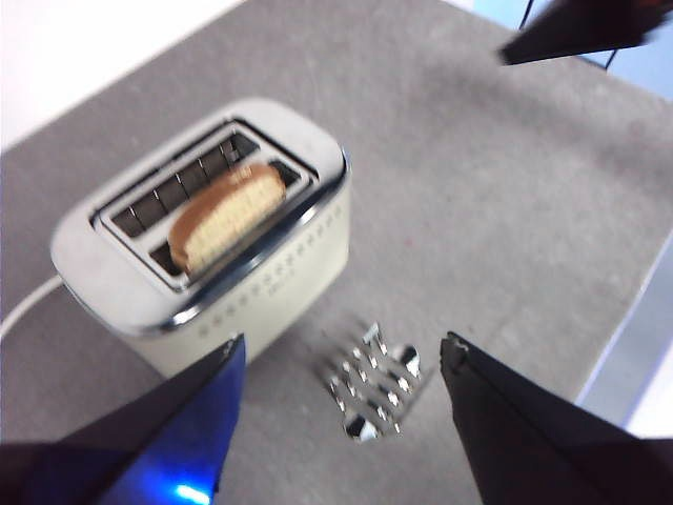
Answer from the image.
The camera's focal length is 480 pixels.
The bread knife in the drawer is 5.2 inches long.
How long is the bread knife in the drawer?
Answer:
5.2 inches.
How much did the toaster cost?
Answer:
The photo can't tell me that.
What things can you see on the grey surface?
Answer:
A toaster, bread and a metal rack-like object.
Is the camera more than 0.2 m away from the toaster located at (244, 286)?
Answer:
yes
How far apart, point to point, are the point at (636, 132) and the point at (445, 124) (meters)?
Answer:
0.28 m
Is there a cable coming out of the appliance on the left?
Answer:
Yes, a white cable comes out of its left end.
